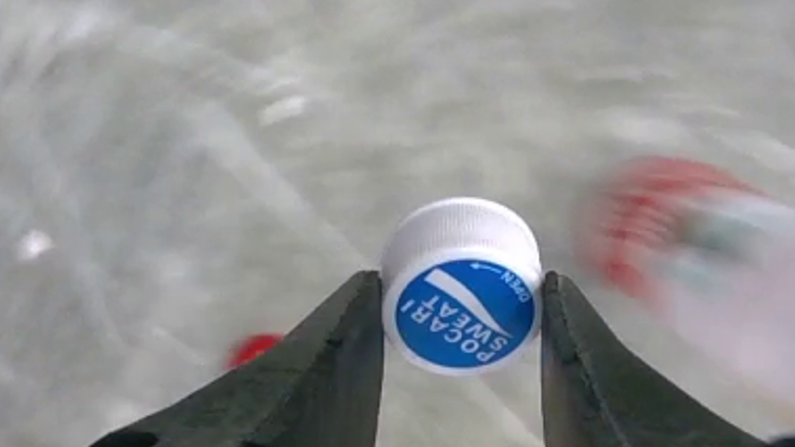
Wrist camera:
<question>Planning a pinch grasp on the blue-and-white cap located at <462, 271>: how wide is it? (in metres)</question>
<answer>roughly 0.026 metres</answer>
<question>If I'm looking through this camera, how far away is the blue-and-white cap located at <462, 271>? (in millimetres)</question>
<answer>roughly 136 millimetres</answer>
